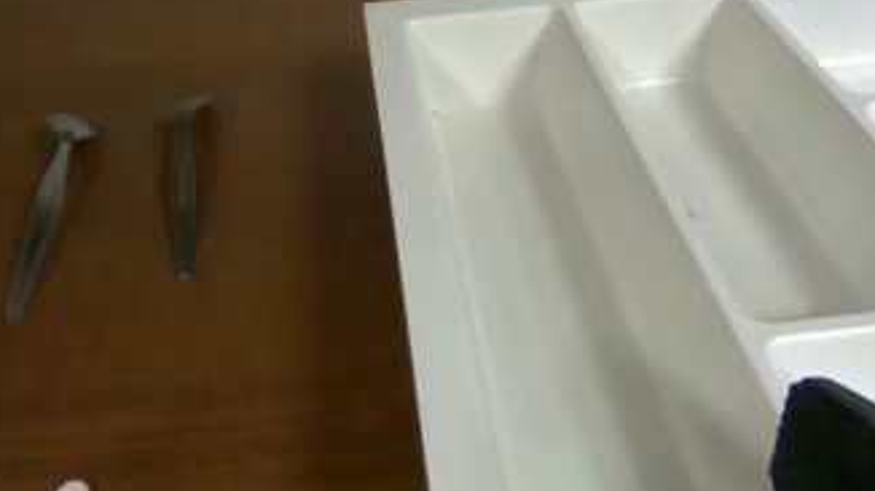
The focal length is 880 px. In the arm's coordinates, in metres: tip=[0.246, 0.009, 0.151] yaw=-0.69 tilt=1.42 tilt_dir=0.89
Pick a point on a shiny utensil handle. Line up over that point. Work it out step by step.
Shiny utensil handle: at (49, 202)
Spot straight below the gripper: below the image
Gap right in the image ≈ -0.159 m
Gap up in the image ≈ 0.246 m
Image right, in the arm's axes = (cos(yaw), sin(yaw)) = (cos(-0.69), sin(-0.69)) = (0.771, -0.637)
Image up, in the arm's axes = (-sin(yaw), cos(yaw)) = (0.637, 0.771)
Move = gap right × image right + gap up × image up = -0.159 × (0.771, -0.637) + 0.246 × (0.637, 0.771) = (0.034, 0.291) m
Goal = tip + move = (0.246, 0.009) + (0.034, 0.291) = (0.280, 0.300) m
Distance to move = √(0.034² + 0.291²) = 0.293 m
Already lined up (within 0.02 m)? 0.293 ≥ 0.02, so no
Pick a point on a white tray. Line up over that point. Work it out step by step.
White tray: at (728, 205)
Spot straight below the gripper: below the image
Gap right in the image ≈ 0.134 m
Gap up in the image ≈ 0.217 m
Image right, in the arm's axes = (cos(yaw), sin(yaw)) = (cos(-0.69), sin(-0.69)) = (0.771, -0.637)
Image up, in the arm's axes = (-sin(yaw), cos(yaw)) = (0.637, 0.771)
Move = gap right × image right + gap up × image up = 0.134 × (0.771, -0.637) + 0.217 × (0.637, 0.771) = (0.242, 0.082) m
Goal = tip + move = (0.246, 0.009) + (0.242, 0.082) = (0.488, 0.091) m
Distance to move = √(0.242² + 0.082²) = 0.256 m
Already lined up (within 0.02 m)? 0.256 ≥ 0.02, so no
